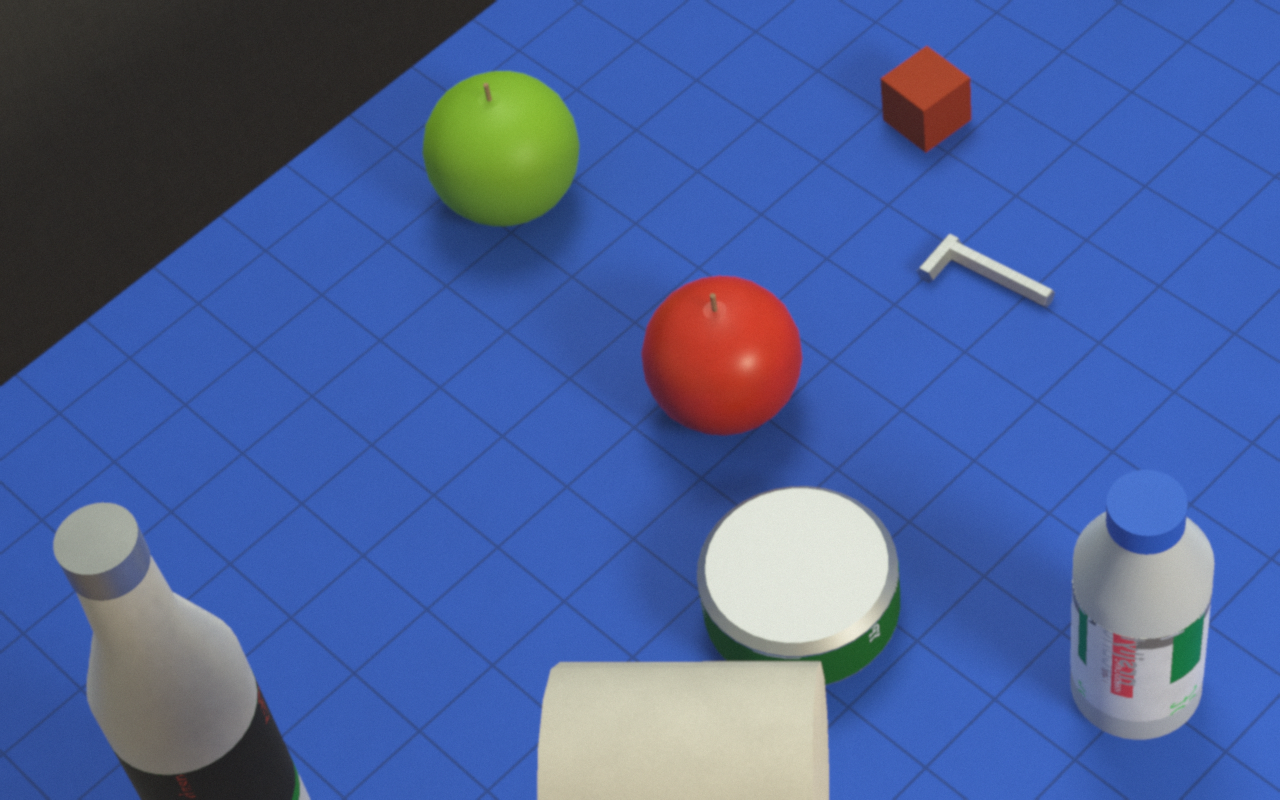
The 3D distance between the bottle seen at (168, 674) and the can seen at (800, 581) comes to 28cm.
Measured from the camera, the hex key seen at (983, 268) is 124cm away.
From the lens, pixel (818, 191) is about 129cm away.
Between the can seen at (800, 581) and the bottle seen at (168, 674), the one more in the foreground is the bottle.
The straight-line distance between pixel (821, 492) and the block seen at (926, 98) is 23cm.
